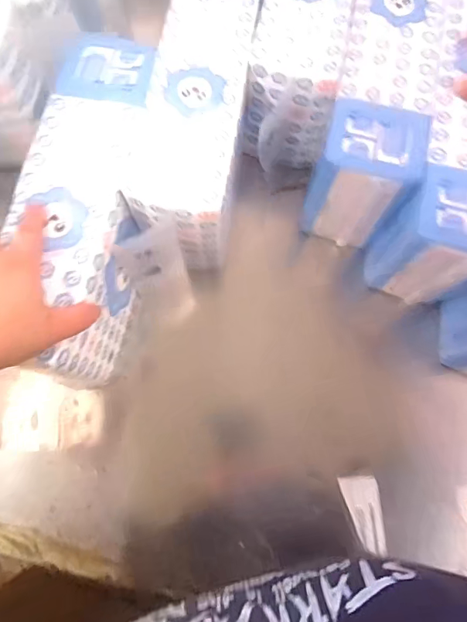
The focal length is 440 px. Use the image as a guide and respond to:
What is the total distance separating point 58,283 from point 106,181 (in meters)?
0.097

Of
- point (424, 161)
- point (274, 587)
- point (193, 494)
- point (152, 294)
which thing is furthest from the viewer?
point (193, 494)

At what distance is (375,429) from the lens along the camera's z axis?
26.82 inches

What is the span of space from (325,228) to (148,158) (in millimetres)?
217

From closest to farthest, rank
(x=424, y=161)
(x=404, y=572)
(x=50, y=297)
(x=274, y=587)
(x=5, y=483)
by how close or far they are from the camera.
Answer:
1. (x=404, y=572)
2. (x=274, y=587)
3. (x=50, y=297)
4. (x=424, y=161)
5. (x=5, y=483)

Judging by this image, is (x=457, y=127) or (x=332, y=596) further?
(x=457, y=127)

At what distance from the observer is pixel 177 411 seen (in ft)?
2.407

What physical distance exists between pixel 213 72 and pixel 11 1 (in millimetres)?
217

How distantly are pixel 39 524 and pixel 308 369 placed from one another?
434 mm

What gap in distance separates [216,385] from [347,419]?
0.215 m

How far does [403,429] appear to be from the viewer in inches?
25.39

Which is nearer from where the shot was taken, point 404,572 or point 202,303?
point 404,572

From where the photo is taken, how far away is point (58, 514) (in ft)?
1.497

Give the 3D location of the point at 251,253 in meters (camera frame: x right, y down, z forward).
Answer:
(0.026, -0.086, 0.633)

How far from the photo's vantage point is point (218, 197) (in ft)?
1.226

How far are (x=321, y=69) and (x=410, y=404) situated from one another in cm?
45.7

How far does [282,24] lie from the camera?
412 mm

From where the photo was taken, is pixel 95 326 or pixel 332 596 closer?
pixel 332 596

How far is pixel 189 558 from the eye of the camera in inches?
17.76

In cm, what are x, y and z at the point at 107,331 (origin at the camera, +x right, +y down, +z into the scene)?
(-12.2, 1.8, 43.0)

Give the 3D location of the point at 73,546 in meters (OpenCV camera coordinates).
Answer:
(-0.156, 0.226, 0.453)

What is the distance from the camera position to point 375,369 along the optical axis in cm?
66.9

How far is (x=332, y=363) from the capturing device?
0.710 m
